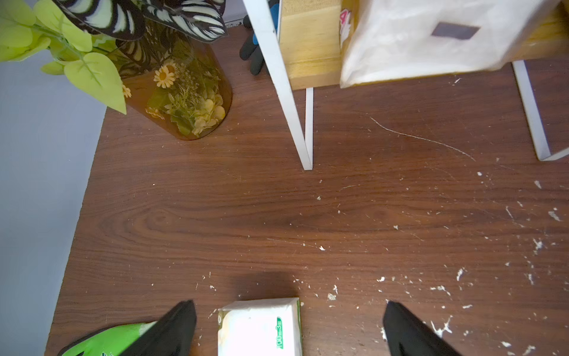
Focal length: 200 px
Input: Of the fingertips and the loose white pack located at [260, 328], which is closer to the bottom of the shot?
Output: the loose white pack located at [260, 328]
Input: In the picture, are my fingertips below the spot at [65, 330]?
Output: no
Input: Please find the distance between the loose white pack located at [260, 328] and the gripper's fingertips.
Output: 14.2 cm
